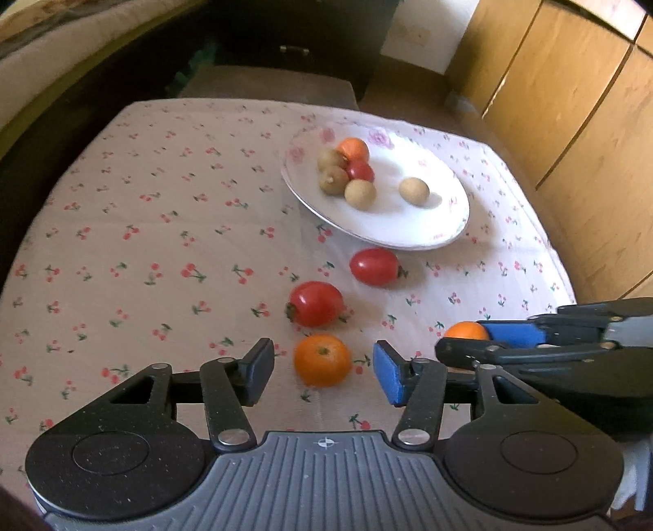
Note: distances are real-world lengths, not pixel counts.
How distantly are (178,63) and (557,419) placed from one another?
840 mm

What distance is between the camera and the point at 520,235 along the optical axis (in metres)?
0.320

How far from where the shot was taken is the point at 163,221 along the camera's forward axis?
0.731 feet

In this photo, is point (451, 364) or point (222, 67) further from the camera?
point (222, 67)

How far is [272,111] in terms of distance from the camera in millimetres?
352

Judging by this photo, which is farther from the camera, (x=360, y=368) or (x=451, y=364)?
(x=360, y=368)

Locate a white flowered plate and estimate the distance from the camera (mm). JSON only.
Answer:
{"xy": [432, 228], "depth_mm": 270}

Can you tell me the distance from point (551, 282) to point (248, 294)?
331 millimetres

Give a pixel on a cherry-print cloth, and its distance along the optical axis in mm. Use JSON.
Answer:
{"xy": [143, 244], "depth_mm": 206}

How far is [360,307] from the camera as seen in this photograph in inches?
8.85

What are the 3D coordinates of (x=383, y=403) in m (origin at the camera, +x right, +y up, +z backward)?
(0.039, -0.084, -0.188)

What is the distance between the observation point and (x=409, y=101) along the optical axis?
1103 mm

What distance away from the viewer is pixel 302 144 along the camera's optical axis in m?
0.281

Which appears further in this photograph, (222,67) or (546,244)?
(222,67)

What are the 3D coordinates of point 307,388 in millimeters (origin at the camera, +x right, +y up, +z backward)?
(-11, -70, -183)

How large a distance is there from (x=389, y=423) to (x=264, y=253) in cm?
15.2

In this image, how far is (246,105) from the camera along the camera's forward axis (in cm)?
35.0

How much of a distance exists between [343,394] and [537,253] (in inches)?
11.60

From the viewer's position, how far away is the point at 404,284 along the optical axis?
24.4 centimetres
